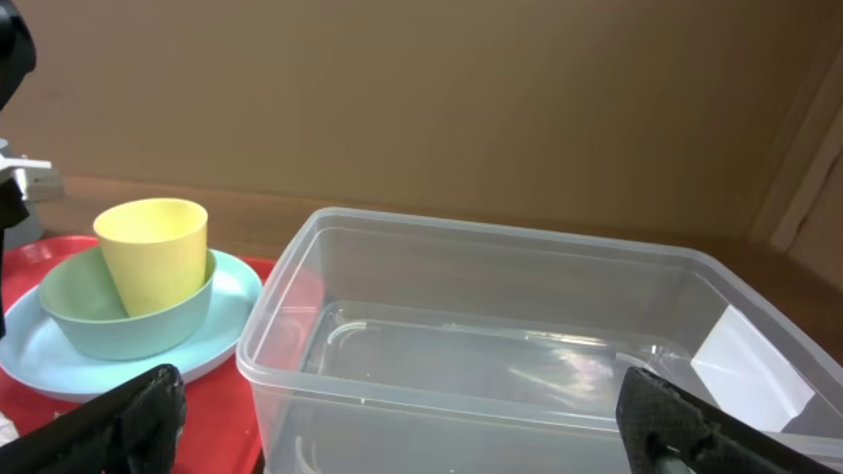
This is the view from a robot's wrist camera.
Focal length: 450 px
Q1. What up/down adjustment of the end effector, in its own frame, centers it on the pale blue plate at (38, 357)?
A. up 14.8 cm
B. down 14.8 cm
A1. B

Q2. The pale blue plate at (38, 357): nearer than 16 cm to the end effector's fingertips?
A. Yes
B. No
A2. B

